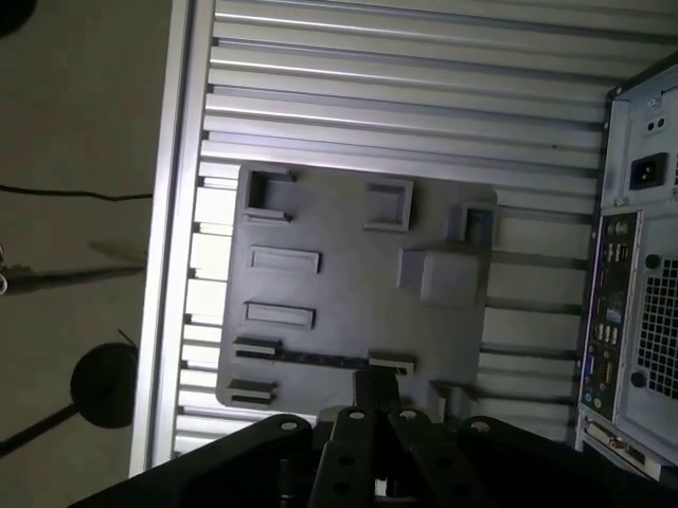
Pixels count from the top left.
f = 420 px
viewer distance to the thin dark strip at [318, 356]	13.8 inches
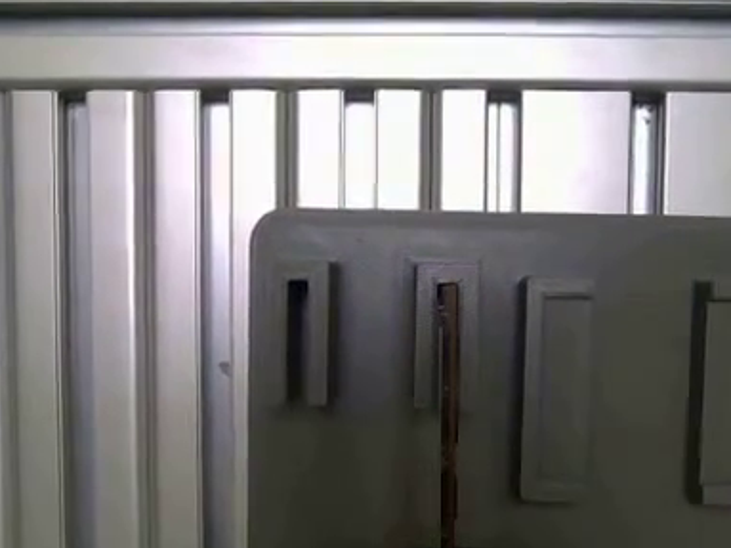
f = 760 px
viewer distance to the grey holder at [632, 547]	7.7 inches
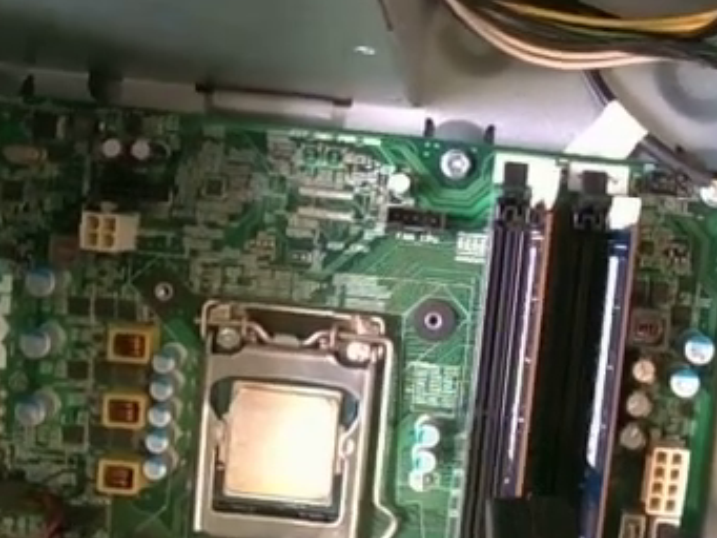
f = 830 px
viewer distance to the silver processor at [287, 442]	9.1 inches
